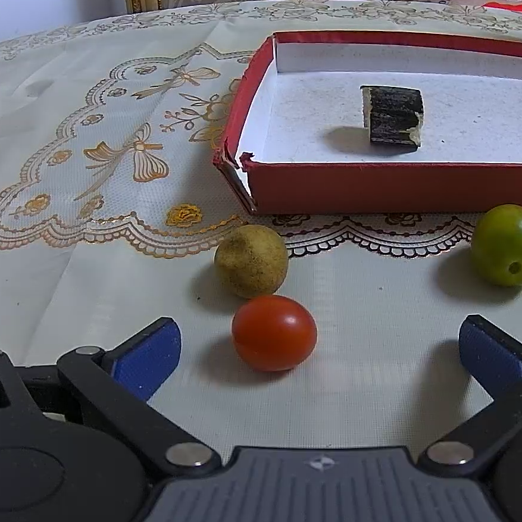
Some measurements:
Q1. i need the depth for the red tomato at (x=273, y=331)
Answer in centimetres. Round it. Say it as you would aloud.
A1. Fourteen centimetres.

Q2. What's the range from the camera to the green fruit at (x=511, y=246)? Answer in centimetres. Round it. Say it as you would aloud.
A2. Sixteen centimetres.

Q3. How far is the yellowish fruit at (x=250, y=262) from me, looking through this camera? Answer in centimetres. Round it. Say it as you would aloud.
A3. Sixteen centimetres.

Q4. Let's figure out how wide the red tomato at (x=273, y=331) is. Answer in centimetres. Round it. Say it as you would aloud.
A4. Three centimetres.

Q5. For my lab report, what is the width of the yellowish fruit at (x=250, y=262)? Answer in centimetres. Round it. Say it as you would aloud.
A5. Three centimetres.

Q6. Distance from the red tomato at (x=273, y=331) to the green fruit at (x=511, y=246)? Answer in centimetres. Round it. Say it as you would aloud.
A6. Ten centimetres.

